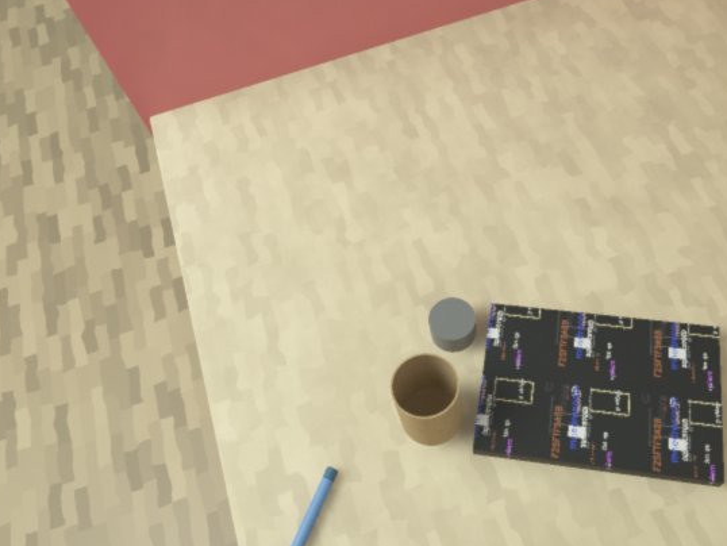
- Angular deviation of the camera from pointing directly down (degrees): 31
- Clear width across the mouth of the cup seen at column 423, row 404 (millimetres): 59
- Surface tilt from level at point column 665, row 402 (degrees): 0
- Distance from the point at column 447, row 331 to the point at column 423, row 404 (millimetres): 77
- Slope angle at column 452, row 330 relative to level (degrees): 0
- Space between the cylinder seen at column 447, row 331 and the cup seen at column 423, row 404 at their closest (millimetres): 39
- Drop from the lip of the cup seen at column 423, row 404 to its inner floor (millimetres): 83
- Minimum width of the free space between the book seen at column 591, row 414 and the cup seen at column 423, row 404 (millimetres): 15
